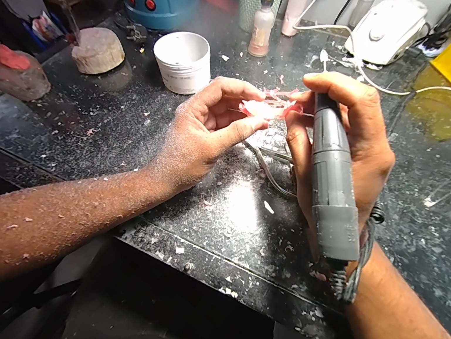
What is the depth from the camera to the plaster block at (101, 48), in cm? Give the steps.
Edges: (71, 52), (124, 53)
Actual size across the view ≈ 10.5 cm
Size in pixels = √((124 − 71)² + (53 − 52)²) = 53 px
Focal length ≈ 190 px
Depth = focal length × actual size ÷ size in pixels = 190 × 10.5 ÷ 53 = 37.6 cm
